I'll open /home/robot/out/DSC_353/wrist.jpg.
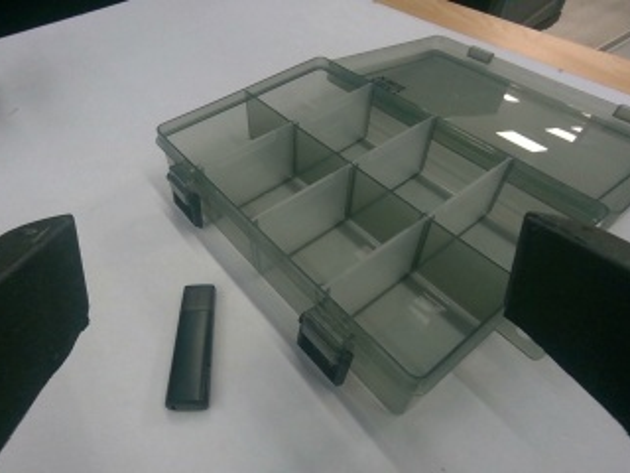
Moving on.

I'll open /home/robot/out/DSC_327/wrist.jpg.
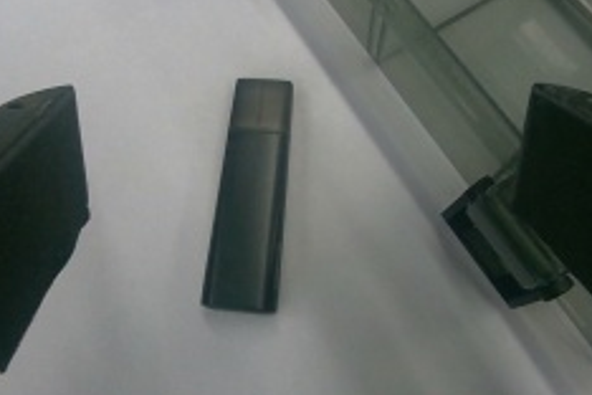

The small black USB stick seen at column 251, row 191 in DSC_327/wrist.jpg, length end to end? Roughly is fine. ~6 cm
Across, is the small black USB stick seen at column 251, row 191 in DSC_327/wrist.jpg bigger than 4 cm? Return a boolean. False
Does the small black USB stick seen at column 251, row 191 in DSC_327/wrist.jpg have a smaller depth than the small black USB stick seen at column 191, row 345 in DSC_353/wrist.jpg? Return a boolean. True
